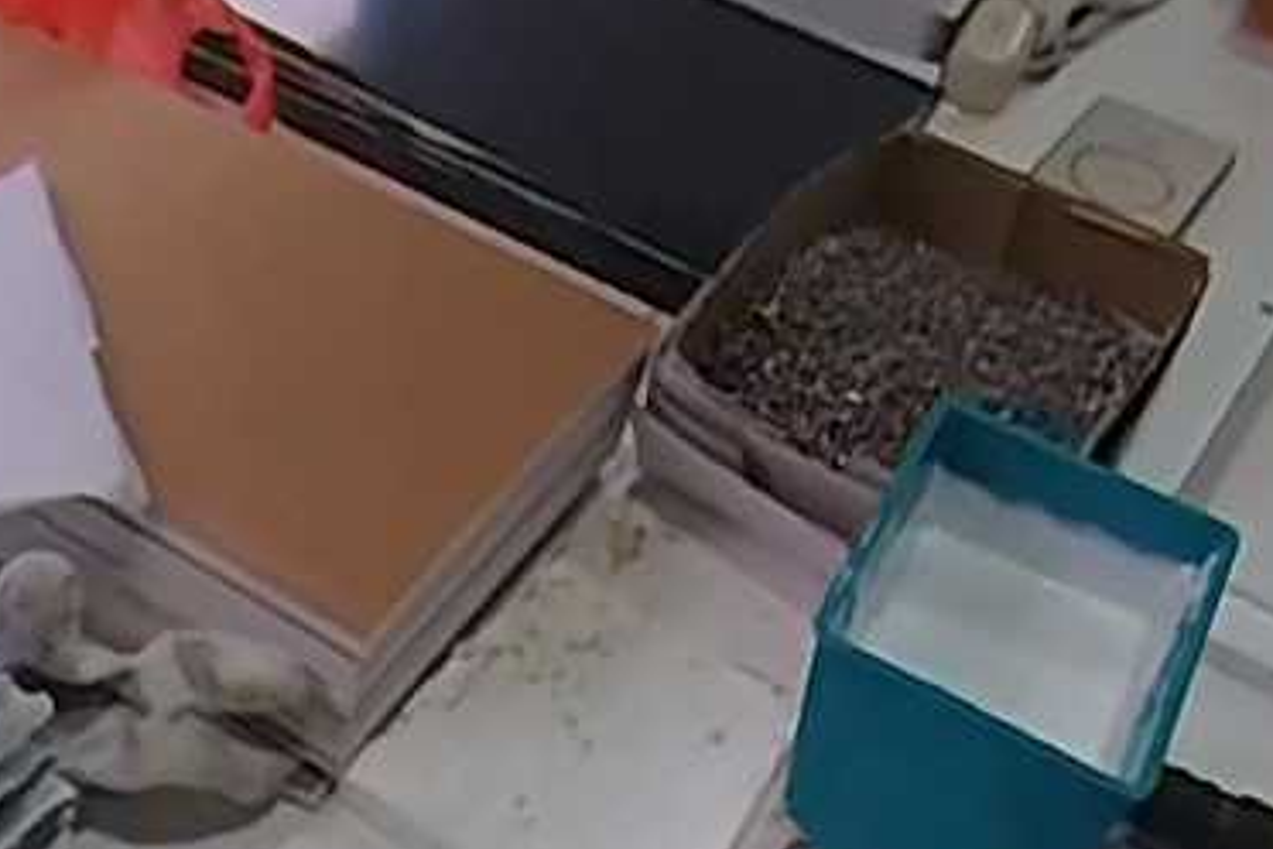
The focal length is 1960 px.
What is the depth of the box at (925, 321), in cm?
82.4
